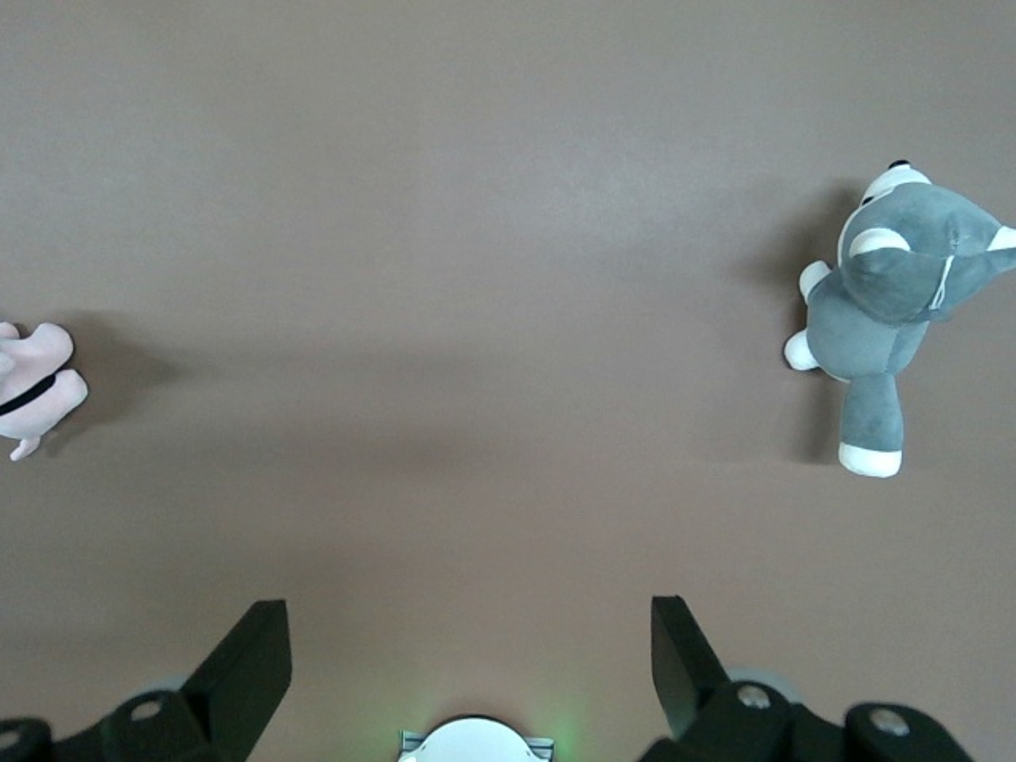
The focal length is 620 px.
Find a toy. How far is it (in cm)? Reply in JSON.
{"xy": [40, 392], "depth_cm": 60.0}
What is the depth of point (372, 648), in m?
0.709
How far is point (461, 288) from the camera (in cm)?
63.0
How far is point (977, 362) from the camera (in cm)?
64.2
